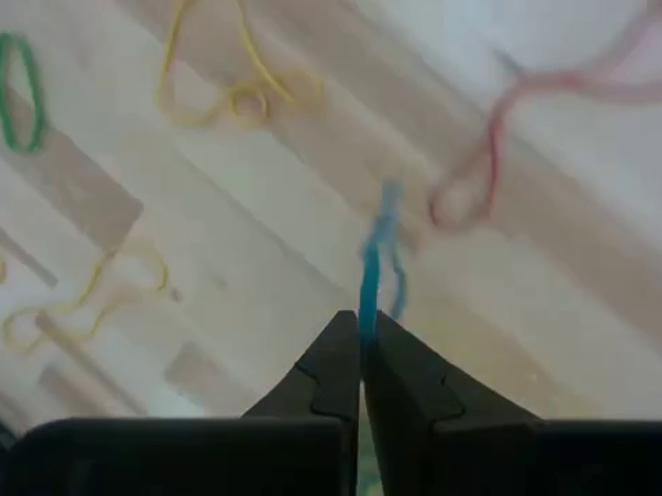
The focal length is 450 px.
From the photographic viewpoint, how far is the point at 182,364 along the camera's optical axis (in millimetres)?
298

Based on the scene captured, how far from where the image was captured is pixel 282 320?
274 mm

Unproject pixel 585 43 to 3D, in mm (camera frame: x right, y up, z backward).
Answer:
(118, 95, -211)

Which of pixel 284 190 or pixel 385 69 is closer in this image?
pixel 385 69

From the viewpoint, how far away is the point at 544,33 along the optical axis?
0.214 meters

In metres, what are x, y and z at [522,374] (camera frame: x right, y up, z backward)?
(0.105, -0.069, -0.248)

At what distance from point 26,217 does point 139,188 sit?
96 mm

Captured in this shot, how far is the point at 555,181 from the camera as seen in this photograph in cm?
22.5

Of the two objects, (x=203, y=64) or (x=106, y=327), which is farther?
(x=106, y=327)

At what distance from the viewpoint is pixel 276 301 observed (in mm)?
273

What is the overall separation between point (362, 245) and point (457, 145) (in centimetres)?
7.3

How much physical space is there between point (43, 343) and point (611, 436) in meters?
0.377

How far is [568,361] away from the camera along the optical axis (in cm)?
24.1

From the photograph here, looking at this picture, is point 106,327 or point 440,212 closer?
point 440,212

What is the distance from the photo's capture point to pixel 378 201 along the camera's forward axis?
0.811ft

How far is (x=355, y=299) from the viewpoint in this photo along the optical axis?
26.1cm

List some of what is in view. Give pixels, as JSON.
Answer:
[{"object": "thin blue band", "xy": [371, 269]}]

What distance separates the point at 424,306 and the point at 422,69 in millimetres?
126
